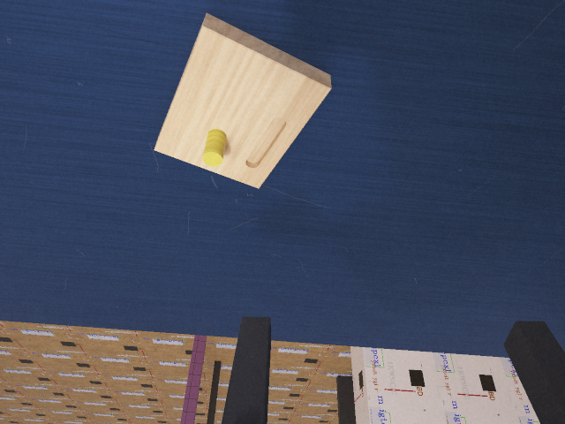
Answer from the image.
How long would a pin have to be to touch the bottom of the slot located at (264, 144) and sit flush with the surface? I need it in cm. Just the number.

0.4

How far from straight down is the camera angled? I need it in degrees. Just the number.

51

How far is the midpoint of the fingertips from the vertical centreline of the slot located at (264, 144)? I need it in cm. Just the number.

4.7

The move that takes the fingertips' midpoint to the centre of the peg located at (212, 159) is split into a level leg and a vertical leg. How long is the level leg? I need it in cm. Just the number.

7.0

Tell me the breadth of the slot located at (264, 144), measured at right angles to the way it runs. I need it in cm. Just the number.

0.7

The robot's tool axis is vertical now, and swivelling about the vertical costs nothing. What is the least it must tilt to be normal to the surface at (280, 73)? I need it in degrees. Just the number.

0

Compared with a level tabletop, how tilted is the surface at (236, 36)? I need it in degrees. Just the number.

89

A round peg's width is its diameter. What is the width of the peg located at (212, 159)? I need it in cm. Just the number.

0.9

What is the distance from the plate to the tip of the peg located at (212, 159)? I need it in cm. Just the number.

1.6

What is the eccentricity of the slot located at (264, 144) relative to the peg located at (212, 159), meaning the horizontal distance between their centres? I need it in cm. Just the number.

2.3

